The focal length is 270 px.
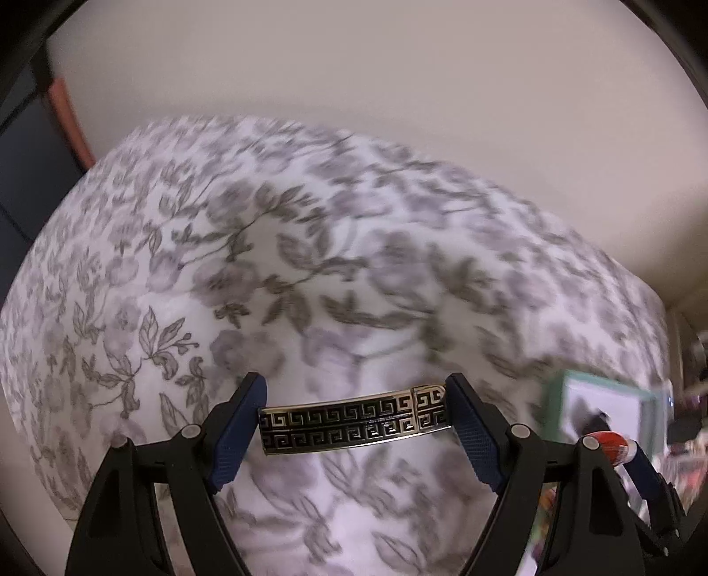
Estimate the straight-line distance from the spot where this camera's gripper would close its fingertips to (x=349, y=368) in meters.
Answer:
0.08

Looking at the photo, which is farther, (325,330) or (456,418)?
(325,330)

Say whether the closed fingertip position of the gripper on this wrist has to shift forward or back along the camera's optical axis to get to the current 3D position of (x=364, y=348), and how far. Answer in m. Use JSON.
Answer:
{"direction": "forward", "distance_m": 0.088}

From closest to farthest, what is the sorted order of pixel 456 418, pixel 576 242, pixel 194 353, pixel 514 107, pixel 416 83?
pixel 456 418
pixel 194 353
pixel 514 107
pixel 416 83
pixel 576 242

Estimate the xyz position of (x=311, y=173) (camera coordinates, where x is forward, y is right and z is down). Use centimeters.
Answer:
(30.4, -5.1, -16.0)

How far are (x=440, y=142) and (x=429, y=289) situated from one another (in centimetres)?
23.7

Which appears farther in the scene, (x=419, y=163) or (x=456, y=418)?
(x=419, y=163)

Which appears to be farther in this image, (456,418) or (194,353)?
(194,353)

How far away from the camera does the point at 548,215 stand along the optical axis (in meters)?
0.31

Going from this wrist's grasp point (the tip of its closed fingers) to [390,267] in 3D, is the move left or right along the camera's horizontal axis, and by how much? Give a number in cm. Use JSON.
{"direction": "right", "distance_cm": 3.5}

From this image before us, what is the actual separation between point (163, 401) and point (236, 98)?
505mm

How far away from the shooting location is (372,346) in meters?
0.22

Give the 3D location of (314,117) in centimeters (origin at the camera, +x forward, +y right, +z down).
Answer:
(36.5, -6.2, -30.5)

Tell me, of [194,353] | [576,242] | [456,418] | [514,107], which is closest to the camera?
[456,418]

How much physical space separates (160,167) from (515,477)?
1.708ft

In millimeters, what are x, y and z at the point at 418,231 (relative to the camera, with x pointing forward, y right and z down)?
(271, 68, -76)

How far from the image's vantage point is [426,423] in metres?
0.10

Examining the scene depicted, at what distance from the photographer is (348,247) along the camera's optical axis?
0.26m

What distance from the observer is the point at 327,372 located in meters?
0.21

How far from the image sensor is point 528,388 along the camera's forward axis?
206mm

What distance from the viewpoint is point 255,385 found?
104mm

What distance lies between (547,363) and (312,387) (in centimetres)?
22.6

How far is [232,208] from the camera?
0.28 meters

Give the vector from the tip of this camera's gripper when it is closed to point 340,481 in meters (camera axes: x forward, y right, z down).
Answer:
(0.042, -0.009, 0.097)

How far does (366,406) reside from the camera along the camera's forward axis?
10.4 cm

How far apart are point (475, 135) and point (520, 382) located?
0.31 meters

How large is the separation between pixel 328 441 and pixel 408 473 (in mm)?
119
